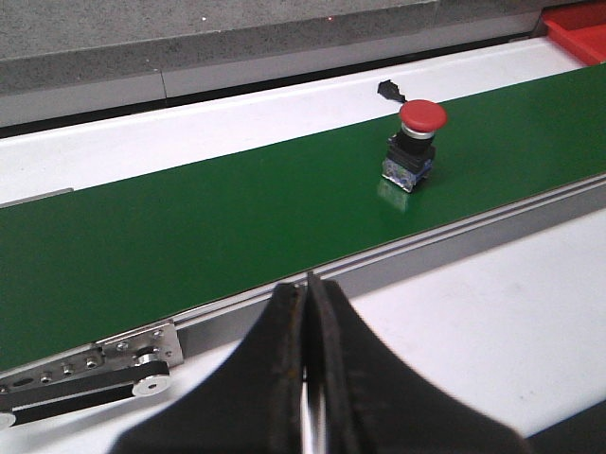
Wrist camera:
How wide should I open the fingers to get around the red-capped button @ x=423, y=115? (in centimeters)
3.5
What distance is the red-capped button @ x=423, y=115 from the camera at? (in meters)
0.358
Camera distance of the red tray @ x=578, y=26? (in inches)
30.1
